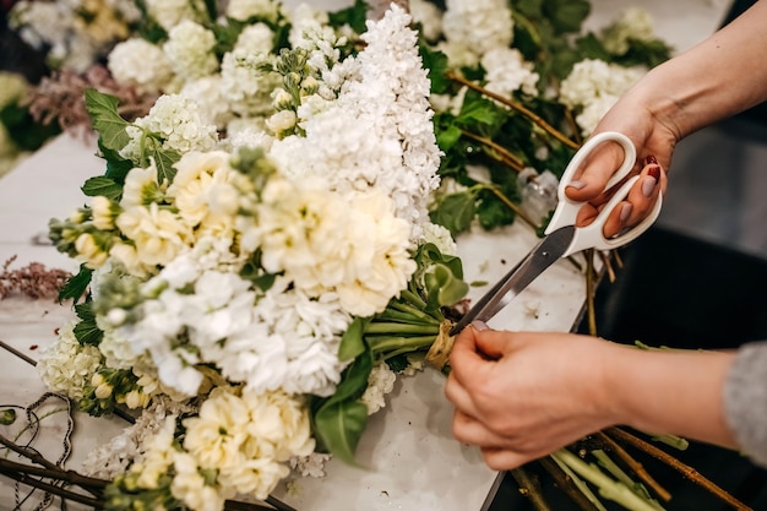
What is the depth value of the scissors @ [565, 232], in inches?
22.6in.
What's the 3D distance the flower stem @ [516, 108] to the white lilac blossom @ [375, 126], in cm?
20.5cm.
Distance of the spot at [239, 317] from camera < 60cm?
Yep.
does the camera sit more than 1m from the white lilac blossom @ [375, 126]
Nope.
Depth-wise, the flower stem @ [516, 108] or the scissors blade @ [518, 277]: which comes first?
The scissors blade.
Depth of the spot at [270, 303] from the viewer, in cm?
48.3cm.
